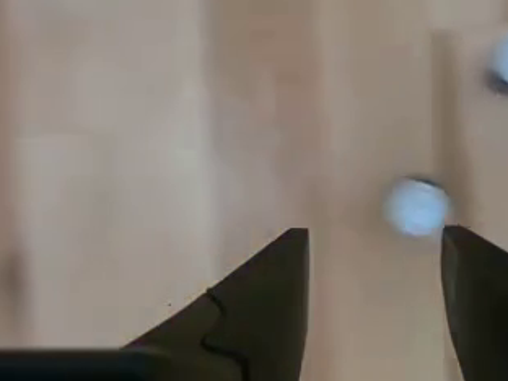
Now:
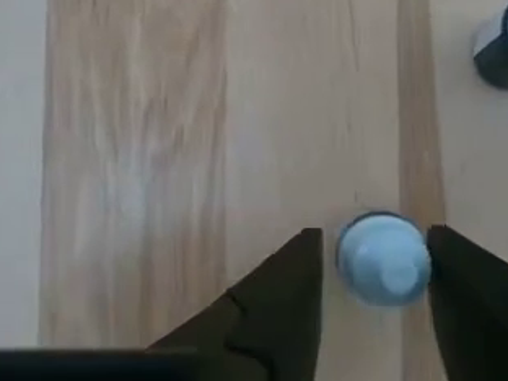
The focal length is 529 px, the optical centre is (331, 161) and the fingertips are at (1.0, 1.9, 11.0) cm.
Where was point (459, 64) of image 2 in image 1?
[477, 81]
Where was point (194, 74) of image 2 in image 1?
[300, 99]
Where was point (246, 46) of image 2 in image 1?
[333, 80]
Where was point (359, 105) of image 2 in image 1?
[408, 114]
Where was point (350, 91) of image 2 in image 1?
[402, 105]
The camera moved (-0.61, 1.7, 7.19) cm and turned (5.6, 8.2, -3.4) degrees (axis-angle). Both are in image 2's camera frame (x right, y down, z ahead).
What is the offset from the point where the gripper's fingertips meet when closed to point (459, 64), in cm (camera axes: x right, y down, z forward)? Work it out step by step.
Match in image 1: (477, 81)
Lens distortion: small
Without the rotation = (477, 81) rotated by (-5.6, -8.2, 3.4) degrees = (400, 141)
Disparity in y = 141 - 64 = 77 px
Pixels from centre = 141 - 161 = -20 px
Depth = (focal length × move down - pixels from centre × move ahead) / disparity = (529 × 1.7 - (-20) × 7.19) / 77 = (899.3 - (-143.8)) / 77 = 1043.1 / 77 = 13.5 cm
Right of the camera = (x - centre x) × depth / focal length = (459 - 331) × 13.5 / 529 = 3.3 cm
Down from the camera = (y - centre y) × depth / focal length = (64 - 161) × 13.5 / 529 = -2.5 cm
From the fingertips = (right, down, depth) - fingertips = (3.3, -2.5, 13.5) - (1.0, 1.9, 11.0) = (2.3, -4.4, 2.5) cm
Would closing now pinch that exact spot? no
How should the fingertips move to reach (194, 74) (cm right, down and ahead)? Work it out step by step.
Match in image 1: (300, 99)
Lens distortion: small
Without the rotation = (300, 99) rotated by (-5.6, -8.2, 3.4) degrees = (226, 146)
Disparity in y = 146 - 74 = 72 px
Pixels from centre = 146 - 161 = -15 px
Depth = (focal length × move down - pixels from centre × move ahead) / disparity = (529 × 1.7 - (-15) × 7.19) / 72 = (899.3 - (-107.85)) / 72 = 1007.15 / 72 = 14.0 cm
Right of the camera = (x - centre x) × depth / focal length = (194 - 331) × 14.0 / 529 = -3.6 cm
Down from the camera = (y - centre y) × depth / focal length = (74 - 161) × 14.0 / 529 = -2.3 cm
From the fingertips = (right, down, depth) - fingertips = (-3.6, -2.3, 14.0) - (1.0, 1.9, 11.0) = (-4.6, -4.2, 3.0) cm
Would closing now pinch that exact spot? no
